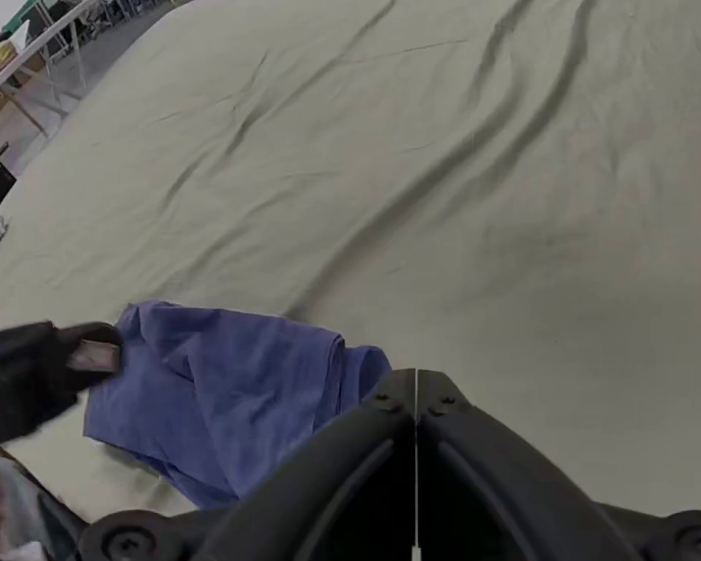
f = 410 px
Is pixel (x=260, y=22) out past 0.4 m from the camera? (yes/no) yes
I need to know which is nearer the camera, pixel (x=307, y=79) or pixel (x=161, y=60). pixel (x=307, y=79)
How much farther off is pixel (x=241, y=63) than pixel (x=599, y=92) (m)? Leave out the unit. 0.340
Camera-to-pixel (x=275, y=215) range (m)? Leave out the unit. 0.406
